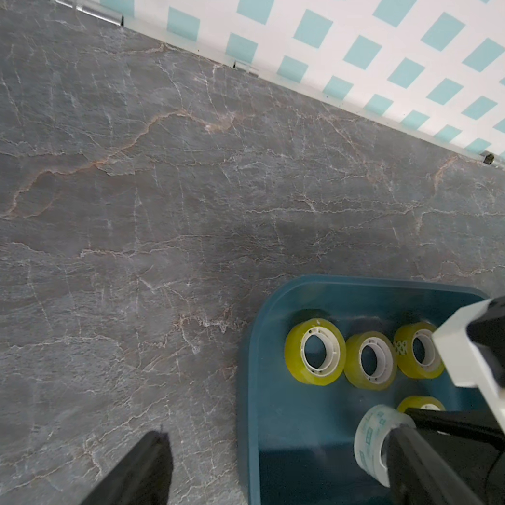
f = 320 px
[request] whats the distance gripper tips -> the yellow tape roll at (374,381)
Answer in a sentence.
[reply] The yellow tape roll at (374,381) lies roughly 204 mm from the fingertips.
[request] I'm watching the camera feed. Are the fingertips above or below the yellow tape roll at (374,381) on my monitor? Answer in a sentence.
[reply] The fingertips appear below the yellow tape roll at (374,381) in the image.
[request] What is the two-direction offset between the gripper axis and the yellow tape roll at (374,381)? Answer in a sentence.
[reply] To line the gripper up with the yellow tape roll at (374,381) in its own frame, it should move 86 mm right and 117 mm down.
